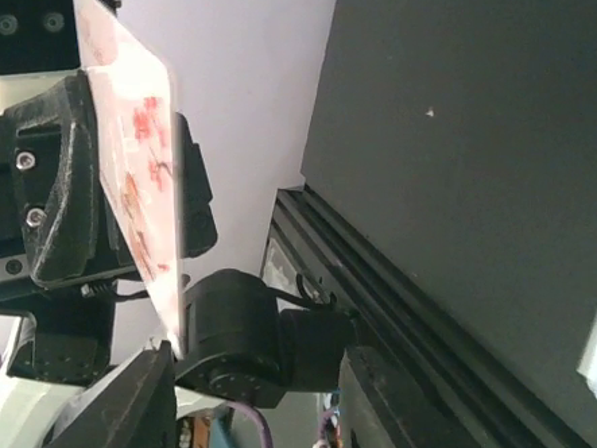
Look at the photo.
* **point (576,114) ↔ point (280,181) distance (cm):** 47.2
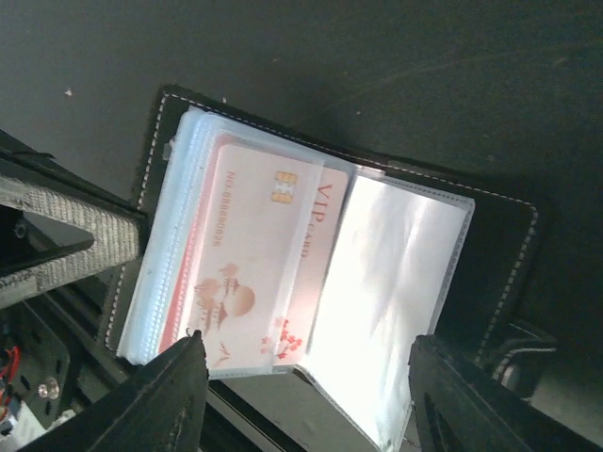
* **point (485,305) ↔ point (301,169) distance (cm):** 8.2
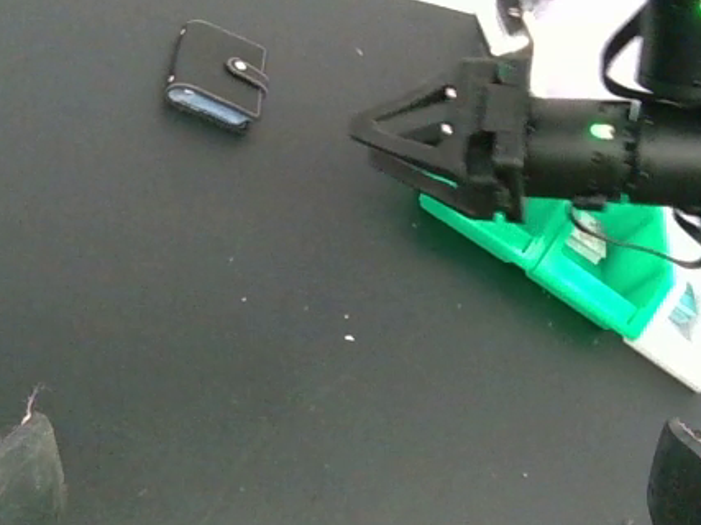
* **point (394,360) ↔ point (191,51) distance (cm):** 30.0
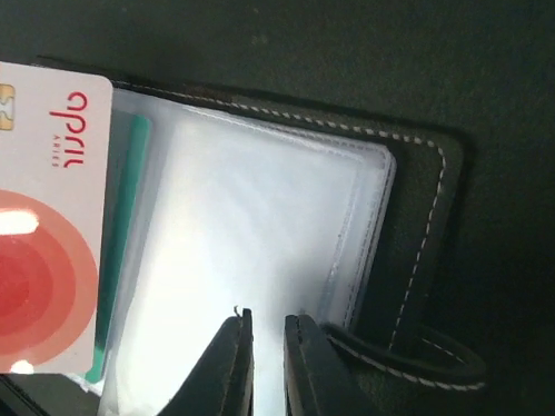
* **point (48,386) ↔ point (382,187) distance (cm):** 14.5
